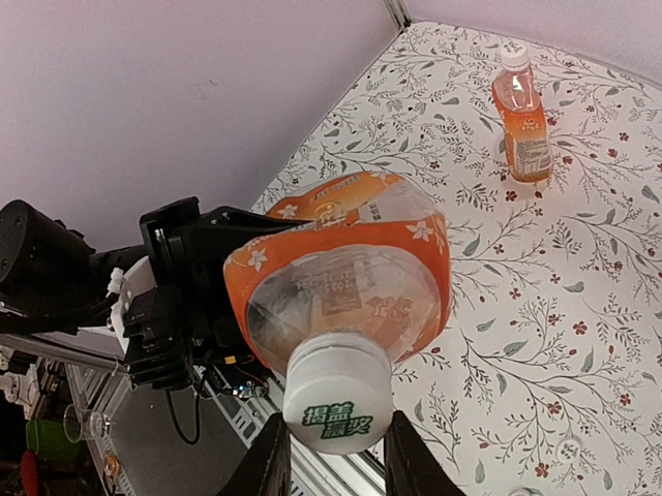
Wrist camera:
How far away from the viewer does pixel (x=561, y=481) sit (centimeters)? Round it.
Answer:
About 27 cm.
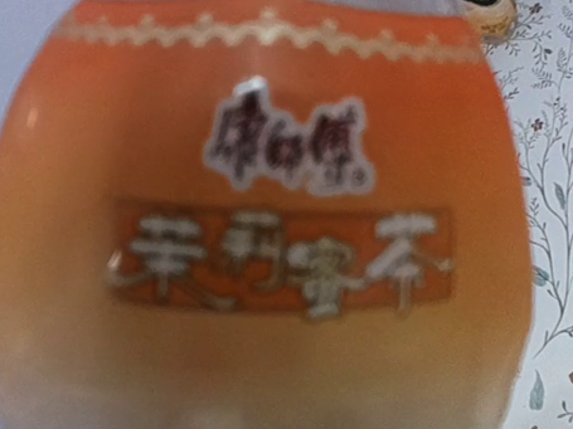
How far away from the viewer does pixel (x=482, y=24) sit (centimeters)? Round it.
Answer:
About 43 cm.
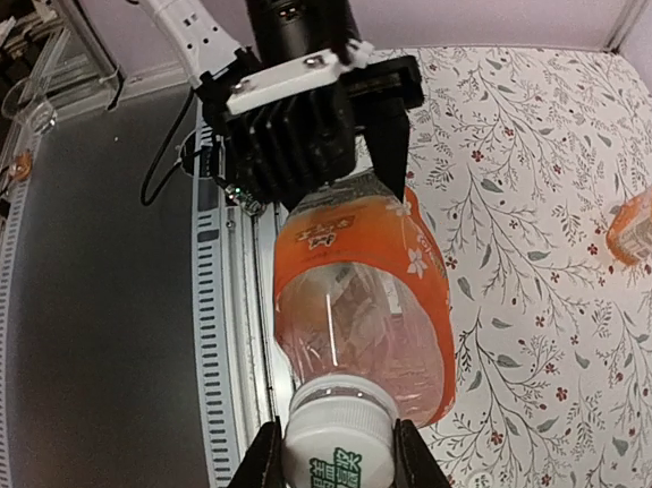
How far away from the viewer does pixel (x=5, y=168) sit (centimeters)? Round it.
Answer:
About 55 cm.
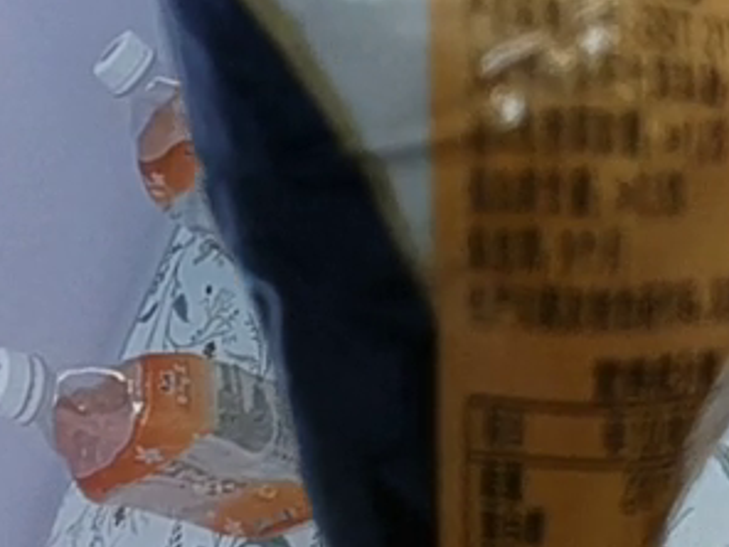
How far away from the viewer does pixel (x=80, y=247) sit (centimeters)? Round it.
Answer:
About 66 cm.
